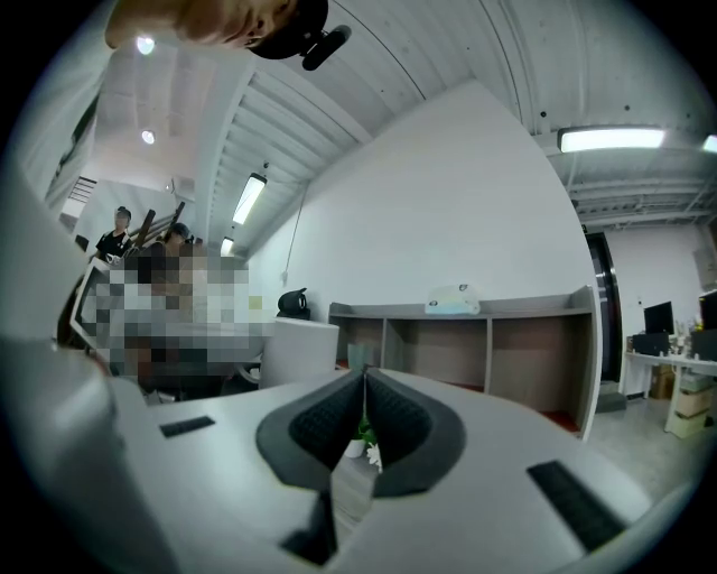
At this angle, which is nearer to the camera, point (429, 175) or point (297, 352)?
point (297, 352)

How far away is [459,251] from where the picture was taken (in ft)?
1.787

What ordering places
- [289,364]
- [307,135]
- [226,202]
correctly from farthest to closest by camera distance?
[226,202]
[307,135]
[289,364]

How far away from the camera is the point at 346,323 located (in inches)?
31.35

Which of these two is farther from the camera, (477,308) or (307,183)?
(307,183)

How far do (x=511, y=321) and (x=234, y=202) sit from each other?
3378mm

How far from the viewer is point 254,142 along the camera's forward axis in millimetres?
1296

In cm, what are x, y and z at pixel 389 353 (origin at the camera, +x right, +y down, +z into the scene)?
(9.3, 22.4, 53.0)

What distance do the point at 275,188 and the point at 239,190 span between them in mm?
592

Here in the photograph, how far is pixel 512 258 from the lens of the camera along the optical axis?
0.418 meters

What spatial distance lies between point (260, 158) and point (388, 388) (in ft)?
7.820

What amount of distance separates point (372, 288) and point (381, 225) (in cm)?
33.1

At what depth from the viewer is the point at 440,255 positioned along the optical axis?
59.3 cm

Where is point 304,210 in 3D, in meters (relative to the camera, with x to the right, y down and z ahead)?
(-0.611, -0.811, 1.676)

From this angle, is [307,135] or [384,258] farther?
[307,135]

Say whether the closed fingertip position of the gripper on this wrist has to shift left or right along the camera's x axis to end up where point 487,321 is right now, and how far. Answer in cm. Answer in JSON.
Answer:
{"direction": "right", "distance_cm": 30.5}

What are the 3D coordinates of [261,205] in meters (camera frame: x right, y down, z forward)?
(-1.576, -1.268, 2.308)

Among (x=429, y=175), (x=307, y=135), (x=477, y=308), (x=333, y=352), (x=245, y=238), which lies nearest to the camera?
(x=333, y=352)

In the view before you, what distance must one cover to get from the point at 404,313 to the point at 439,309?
20.1 centimetres

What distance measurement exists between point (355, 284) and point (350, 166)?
3.538 feet

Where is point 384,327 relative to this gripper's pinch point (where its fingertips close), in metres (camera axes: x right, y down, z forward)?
(0.083, 0.083, 0.424)

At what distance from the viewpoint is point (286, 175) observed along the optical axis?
5.831 feet

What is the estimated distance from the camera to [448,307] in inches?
16.69

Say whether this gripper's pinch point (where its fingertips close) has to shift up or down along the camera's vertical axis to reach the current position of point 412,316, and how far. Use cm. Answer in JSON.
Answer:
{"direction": "down", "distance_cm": 3.8}

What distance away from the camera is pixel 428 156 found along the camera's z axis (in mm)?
725

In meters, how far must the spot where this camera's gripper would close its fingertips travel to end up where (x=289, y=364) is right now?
0.073

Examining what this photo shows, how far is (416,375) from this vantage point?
544 millimetres
